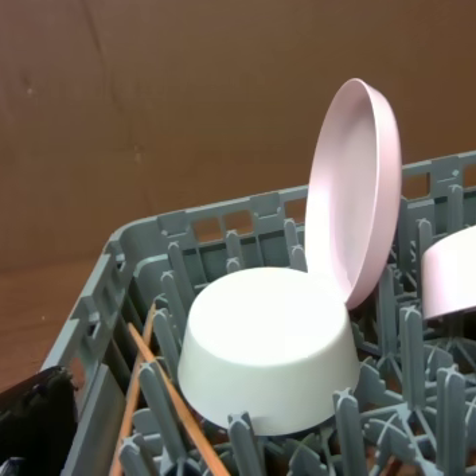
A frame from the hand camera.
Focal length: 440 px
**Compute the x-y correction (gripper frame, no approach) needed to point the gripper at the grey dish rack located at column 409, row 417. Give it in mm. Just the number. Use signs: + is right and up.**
+82, -155

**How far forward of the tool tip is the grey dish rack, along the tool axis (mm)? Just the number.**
135

